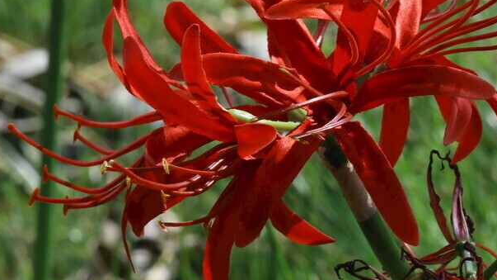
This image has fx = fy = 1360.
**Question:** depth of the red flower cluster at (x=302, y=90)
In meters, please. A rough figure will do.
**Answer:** 0.44 meters.

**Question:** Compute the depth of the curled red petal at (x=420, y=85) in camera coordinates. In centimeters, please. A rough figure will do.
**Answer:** 42 centimeters.

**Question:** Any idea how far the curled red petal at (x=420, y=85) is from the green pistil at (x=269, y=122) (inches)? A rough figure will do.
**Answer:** 2 inches.

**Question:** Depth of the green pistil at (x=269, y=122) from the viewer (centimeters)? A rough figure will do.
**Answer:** 42 centimeters.

